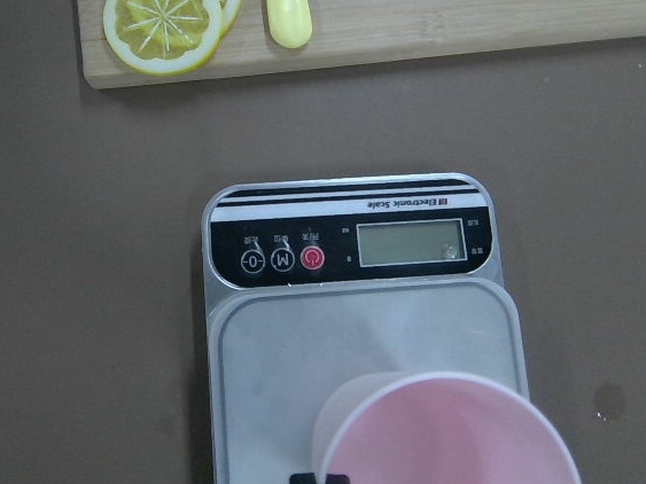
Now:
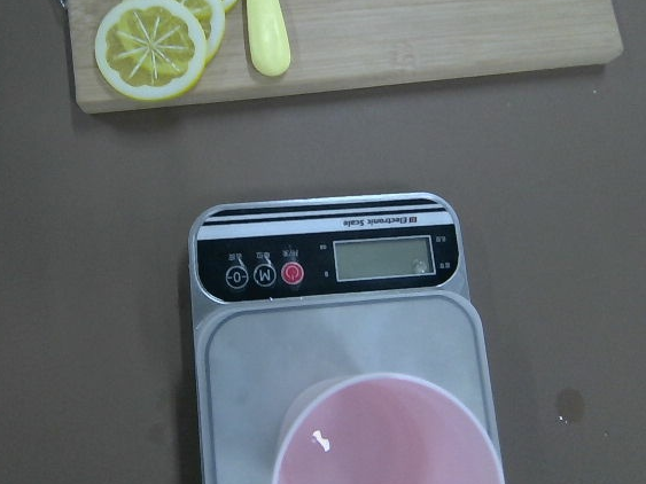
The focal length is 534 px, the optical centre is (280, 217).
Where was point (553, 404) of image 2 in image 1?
[591, 400]
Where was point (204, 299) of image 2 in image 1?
[218, 285]
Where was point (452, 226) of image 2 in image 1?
[485, 209]
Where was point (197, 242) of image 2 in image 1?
[211, 224]
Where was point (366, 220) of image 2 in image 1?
[392, 202]
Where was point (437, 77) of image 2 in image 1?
[469, 49]
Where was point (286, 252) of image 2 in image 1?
[305, 236]
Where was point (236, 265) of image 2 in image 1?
[252, 249]
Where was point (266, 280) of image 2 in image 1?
[284, 265]
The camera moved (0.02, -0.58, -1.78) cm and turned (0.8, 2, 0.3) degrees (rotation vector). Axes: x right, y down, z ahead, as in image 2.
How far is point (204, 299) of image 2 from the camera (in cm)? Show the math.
Same point in image 1: (218, 285)
Lens distortion: small
Corrected for the turn = (218, 285) rotated by (-0.8, -2, -0.3) degrees = (199, 293)
Shift in y = 293 - 299 = -6 px, too small to triangulate
Estimated depth ~ 27.2 cm
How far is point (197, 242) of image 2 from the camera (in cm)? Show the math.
Same point in image 1: (211, 224)
Lens distortion: small
Corrected for the turn = (211, 224) rotated by (-0.8, -2, -0.3) degrees = (192, 232)
Shift in y = 232 - 242 = -10 px
Pixels from centre = 232 - 217 = 15 px
Depth = (focal length * move down - pixels from centre * move ahead) / shift = (534 * (-0.58) - 15 * (-1.78)) / (-10) = (-309.72 - (-26.7)) / (-10) = -283.02 / (-10) = 28.3 cm
